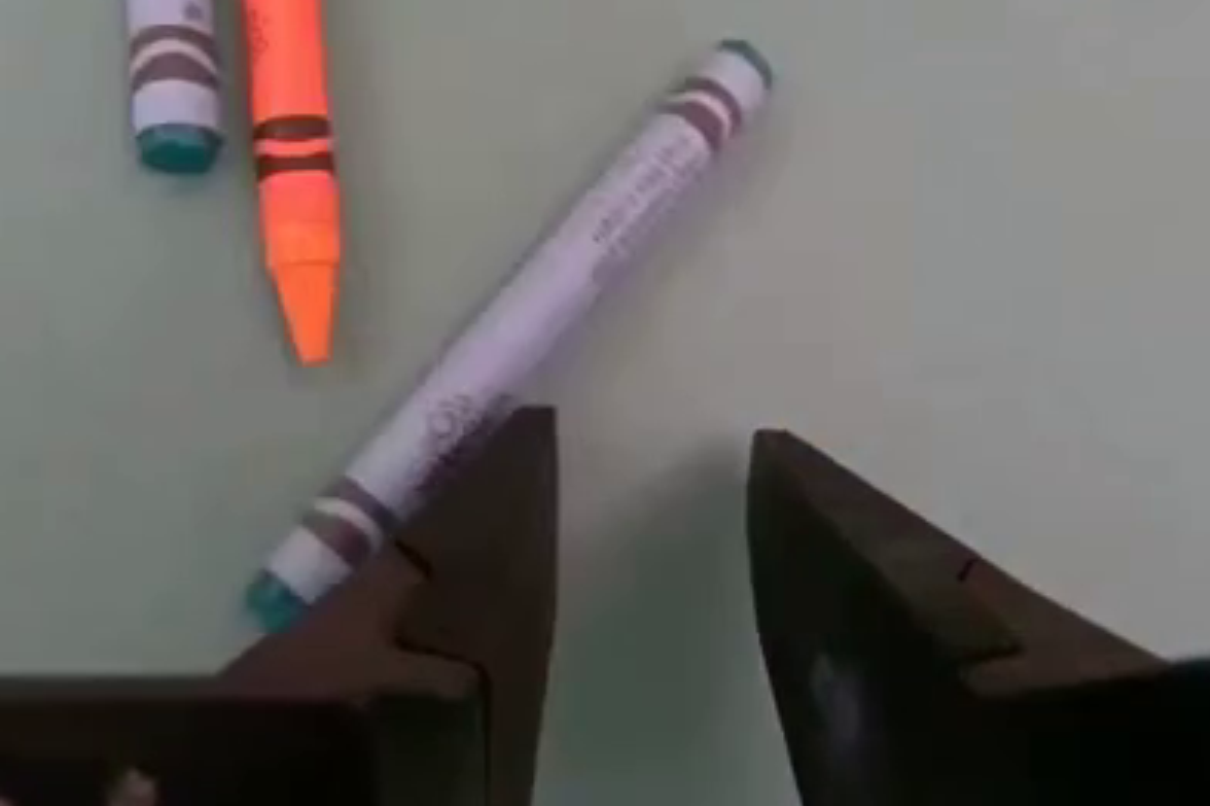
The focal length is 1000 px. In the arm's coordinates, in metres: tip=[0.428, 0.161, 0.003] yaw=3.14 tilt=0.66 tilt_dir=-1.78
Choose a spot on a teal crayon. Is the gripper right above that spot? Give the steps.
Teal crayon: at (523, 331)
Where the gripper would land: (647, 476)
Offset right in the picture ≈ -0.015 m
Offset up in the picture ≈ 0.014 m
Picture right, in the arm's axes = (cos(yaw), sin(yaw)) = (cos(3.14), sin(3.14)) = (-1.000, 0.002)
Picture up, in the arm's axes = (-sin(yaw), cos(yaw)) = (-0.002, -1.000)
Move = offset right * picture right + offset up * picture up = -0.015 * (-1.000, 0.002) + 0.014 * (-0.002, -1.000) = (0.015, -0.014) m
Target = tip + move = (0.428, 0.161) + (0.015, -0.014) = (0.443, 0.147) m
Length of the move = sqrt(0.015^2 + (-0.014)^2) = 0.021 m
Lined up (within 0.02 m)? 0.021 >= 0.02, so no
